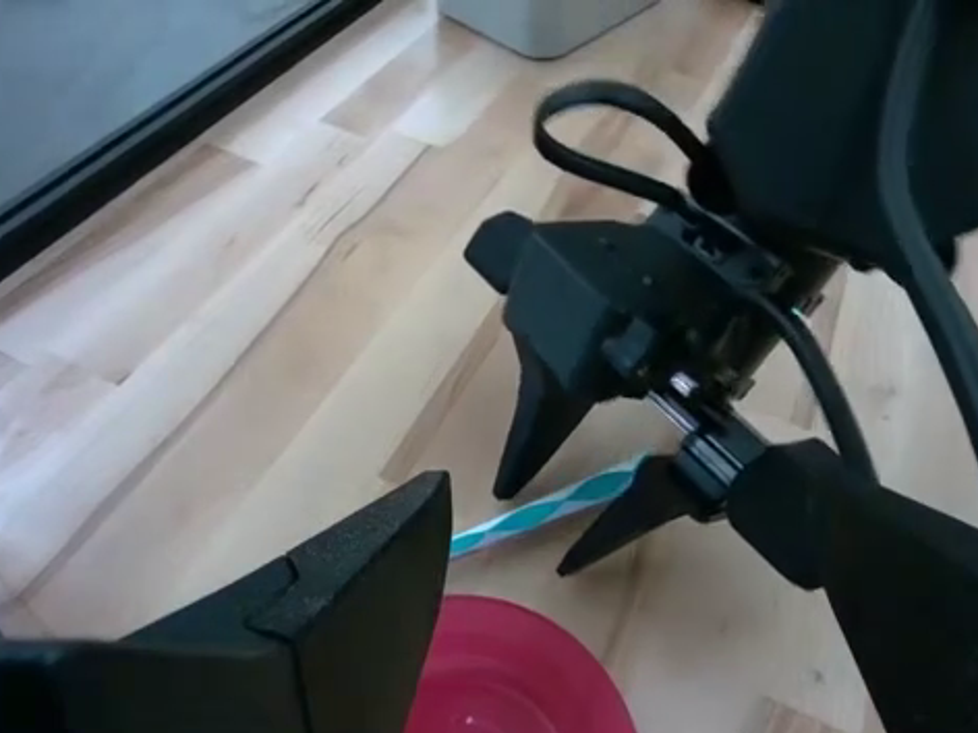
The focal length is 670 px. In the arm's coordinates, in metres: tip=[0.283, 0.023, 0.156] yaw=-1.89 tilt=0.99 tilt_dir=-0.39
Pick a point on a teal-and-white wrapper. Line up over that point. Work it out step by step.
Teal-and-white wrapper: pixel (558, 508)
Where the gripper would land: (560, 694)
Offset right in the image ≈ 0.000 m
Offset up in the image ≈ 0.078 m
Image right, in the arm's axes = (cos(yaw), sin(yaw)) = (cos(-1.89), sin(-1.89)) = (-0.314, -0.949)
Image up, in the arm's axes = (-sin(yaw), cos(yaw)) = (0.949, -0.314)
Move = offset right * image right + offset up * image up = 0.000 * (-0.314, -0.949) + 0.078 * (0.949, -0.314) = (0.074, -0.024) m
Goal = tip + move = (0.283, 0.023) + (0.074, -0.024) = (0.357, -0.001) m
Length of the move = sqrt(0.074^2 + (-0.024)^2) = 0.078 m
Lined up before the move (within 0.02 m)? 0.078 >= 0.02, so no
